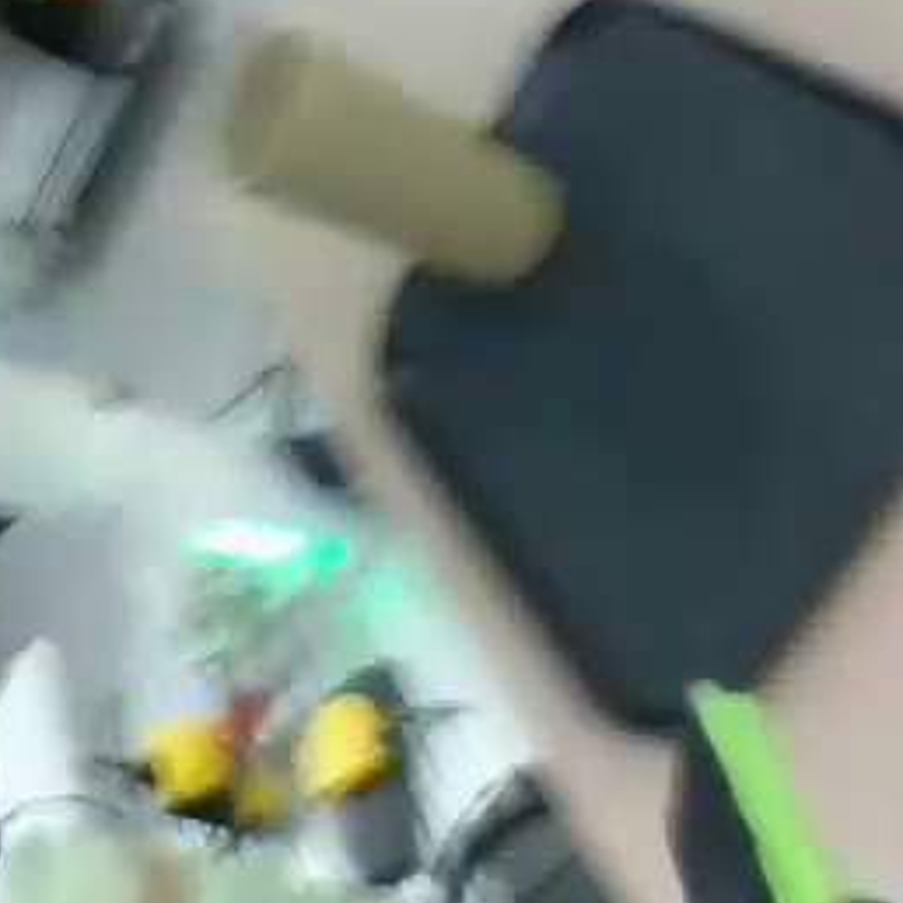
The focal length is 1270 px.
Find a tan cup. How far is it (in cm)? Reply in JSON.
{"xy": [327, 134], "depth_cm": 53.9}
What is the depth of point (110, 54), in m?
4.01
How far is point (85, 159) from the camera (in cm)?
426.2
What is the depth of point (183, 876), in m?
0.68
